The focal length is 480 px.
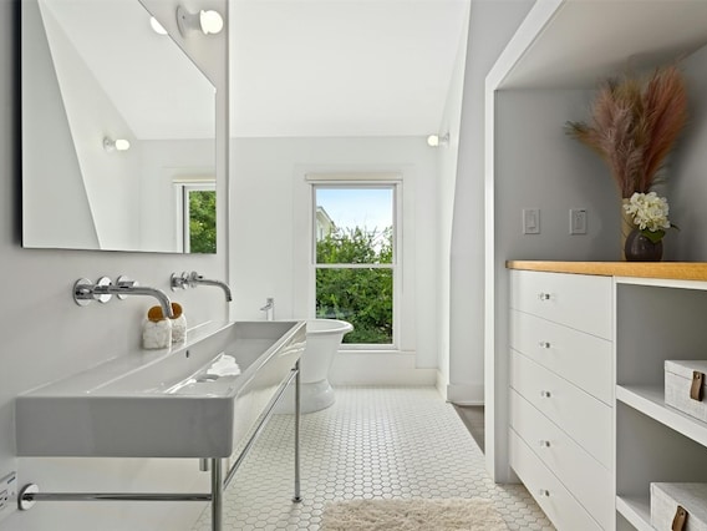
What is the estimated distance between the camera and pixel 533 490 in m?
1.99

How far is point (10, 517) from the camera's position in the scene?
990 mm

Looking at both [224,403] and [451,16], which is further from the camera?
[451,16]

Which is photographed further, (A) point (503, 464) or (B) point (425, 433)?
(B) point (425, 433)

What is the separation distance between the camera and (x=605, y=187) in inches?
88.9

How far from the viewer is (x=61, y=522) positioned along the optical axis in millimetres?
1148

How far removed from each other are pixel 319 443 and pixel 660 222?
209 cm

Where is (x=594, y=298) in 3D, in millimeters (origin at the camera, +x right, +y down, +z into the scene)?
(759, 104, 1504)

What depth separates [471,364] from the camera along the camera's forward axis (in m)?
3.65

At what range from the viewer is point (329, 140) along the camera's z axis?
4118mm

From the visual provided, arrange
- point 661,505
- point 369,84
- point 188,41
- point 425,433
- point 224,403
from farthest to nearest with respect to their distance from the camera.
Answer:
1. point 369,84
2. point 425,433
3. point 188,41
4. point 661,505
5. point 224,403

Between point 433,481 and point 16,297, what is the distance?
1981 mm

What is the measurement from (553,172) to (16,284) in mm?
2145

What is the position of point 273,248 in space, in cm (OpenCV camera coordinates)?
(-69, -15, 415)

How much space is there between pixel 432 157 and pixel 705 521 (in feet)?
11.1

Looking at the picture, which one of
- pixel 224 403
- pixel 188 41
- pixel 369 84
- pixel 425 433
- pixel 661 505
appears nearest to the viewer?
pixel 224 403

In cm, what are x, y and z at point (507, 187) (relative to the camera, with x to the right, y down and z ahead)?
(74, -37, 229)

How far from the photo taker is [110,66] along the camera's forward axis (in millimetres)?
1435

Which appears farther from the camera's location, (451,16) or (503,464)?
(451,16)

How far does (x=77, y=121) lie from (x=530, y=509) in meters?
2.23

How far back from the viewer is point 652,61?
1.99 m

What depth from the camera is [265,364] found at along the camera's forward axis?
1259mm

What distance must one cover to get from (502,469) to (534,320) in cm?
84
